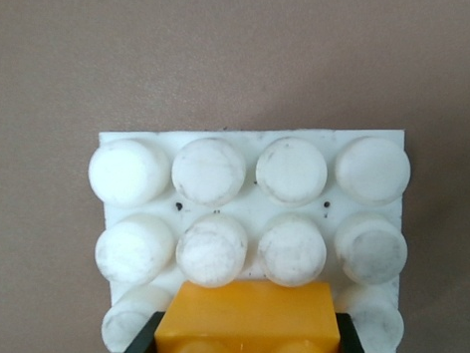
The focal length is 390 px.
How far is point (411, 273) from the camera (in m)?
0.173
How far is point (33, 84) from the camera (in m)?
0.162
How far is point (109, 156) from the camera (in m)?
0.151
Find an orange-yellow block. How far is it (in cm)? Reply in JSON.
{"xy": [251, 344], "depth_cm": 12.7}
